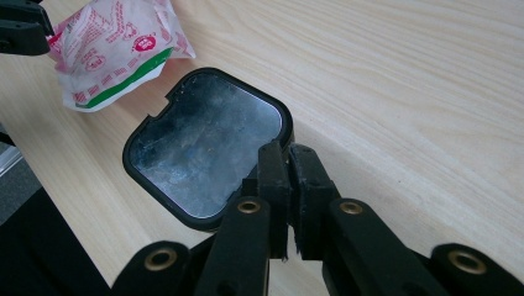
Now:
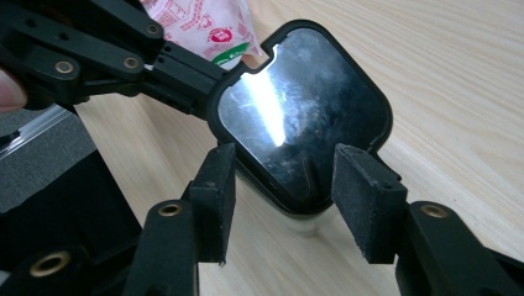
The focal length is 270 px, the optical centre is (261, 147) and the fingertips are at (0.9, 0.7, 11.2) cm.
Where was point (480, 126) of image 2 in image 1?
[419, 100]
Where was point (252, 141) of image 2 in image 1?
[153, 171]
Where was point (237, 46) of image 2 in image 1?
[162, 52]
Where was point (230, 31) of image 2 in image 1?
[154, 37]
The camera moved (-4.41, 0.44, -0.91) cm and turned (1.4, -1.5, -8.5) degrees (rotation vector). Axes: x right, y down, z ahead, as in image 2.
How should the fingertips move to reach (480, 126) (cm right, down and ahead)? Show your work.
Match in image 1: (419, 100)
Lens distortion: small
With the camera's turn undone = (419, 100) rotated by (-1.4, 1.5, 8.5) degrees = (433, 131)
Parallax in x = 433 - 480 = -47 px
Pixels from centre = 433 - 261 = 172 px
Depth = (focal length · move right - pixels from centre · move ahead) / parallax = (270 · (-4.41) - 172 · (-0.91)) / (-47) = (-1190.7 - (-156.52)) / (-47) = -1034.18 / (-47) = 22.0 cm
Right of the camera ≈ 18.1 cm
Down from the camera ≈ -1.8 cm
Offset = (right, down, depth) - fingertips = (18.1, -1.8, 22.0) - (0.9, 0.7, 11.2) = (17.2, -2.5, 10.8) cm
Would the fingertips close on that exact spot? no
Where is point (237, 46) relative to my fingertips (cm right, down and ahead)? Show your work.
Match in image 1: (162, 52)
Lens distortion: small
With the camera's turn undone = (162, 52) rotated by (-1.4, 1.5, 8.5) degrees = (185, 47)
Parallax in x = 185 - 237 = -52 px
Pixels from centre = 185 - 261 = -76 px
Depth = (focal length · move right - pixels from centre · move ahead) / parallax = (270 · (-4.41) - (-76) · (-0.91)) / (-52) = (-1190.7 - 69.16) / (-52) = -1259.86 / (-52) = 24.2 cm
Right of the camera ≈ -2.1 cm
Down from the camera ≈ -9.2 cm
Offset = (right, down, depth) - fingertips = (-2.1, -9.2, 24.2) - (0.9, 0.7, 11.2) = (-3.0, -9.9, 13.0) cm
Would the fingertips close on that exact spot? no
